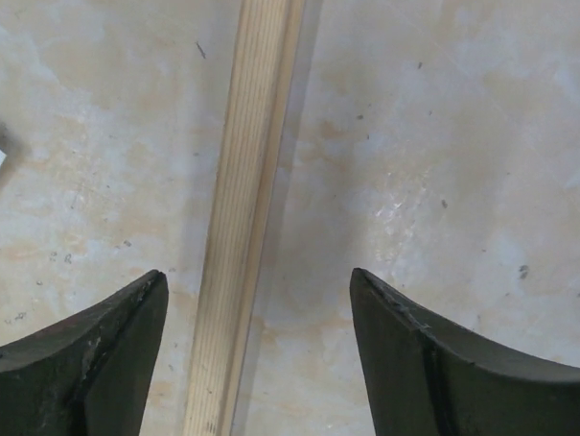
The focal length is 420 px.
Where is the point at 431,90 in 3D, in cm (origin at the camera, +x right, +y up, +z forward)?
(5.4, 4.8, 16.0)

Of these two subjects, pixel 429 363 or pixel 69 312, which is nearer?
pixel 429 363

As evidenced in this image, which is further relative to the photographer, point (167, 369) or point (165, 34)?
point (167, 369)

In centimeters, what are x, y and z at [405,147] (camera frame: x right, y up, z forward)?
(4.5, 2.8, 16.5)

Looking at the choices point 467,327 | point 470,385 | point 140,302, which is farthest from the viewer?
point 467,327

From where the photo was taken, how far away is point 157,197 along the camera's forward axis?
170 mm

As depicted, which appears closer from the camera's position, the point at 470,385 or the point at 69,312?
the point at 470,385

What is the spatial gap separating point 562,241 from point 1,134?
0.234 m

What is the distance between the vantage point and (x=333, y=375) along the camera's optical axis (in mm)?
185

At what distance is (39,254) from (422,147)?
16.8 cm

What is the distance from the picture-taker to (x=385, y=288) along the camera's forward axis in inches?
4.91

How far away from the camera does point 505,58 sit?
0.157 metres

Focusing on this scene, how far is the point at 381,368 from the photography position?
0.381 ft

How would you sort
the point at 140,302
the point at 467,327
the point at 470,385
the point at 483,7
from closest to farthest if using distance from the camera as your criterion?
the point at 470,385
the point at 140,302
the point at 483,7
the point at 467,327

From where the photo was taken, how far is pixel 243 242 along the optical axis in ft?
0.537

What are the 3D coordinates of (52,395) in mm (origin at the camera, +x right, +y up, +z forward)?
(-41, -30, 68)

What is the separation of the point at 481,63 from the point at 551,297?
9.9 cm

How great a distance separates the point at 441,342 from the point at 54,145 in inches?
6.34

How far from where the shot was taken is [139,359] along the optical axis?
11.5cm

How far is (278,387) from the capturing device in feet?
0.612

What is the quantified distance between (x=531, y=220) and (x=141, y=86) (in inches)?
6.47

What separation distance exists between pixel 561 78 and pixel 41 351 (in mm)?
186

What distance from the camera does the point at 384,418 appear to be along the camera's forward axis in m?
0.114
